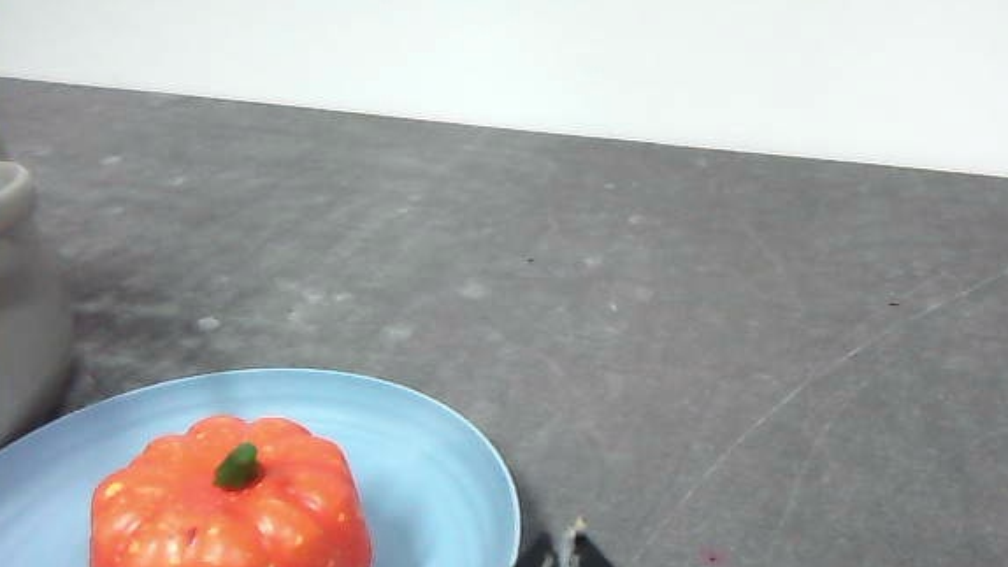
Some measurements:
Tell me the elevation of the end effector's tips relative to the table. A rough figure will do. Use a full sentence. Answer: The tool tip's height over the table is 116 mm.
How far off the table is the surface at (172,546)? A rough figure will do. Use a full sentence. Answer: Measured up from the table, the surface at (172,546) is at 55 mm.
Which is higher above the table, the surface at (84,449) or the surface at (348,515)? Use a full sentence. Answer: The one that's higher is the surface at (348,515).
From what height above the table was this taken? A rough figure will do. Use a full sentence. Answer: The lens's height over the table is 214 mm.
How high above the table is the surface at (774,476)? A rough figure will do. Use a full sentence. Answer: Measured up from the table, the surface at (774,476) is at 0 mm.
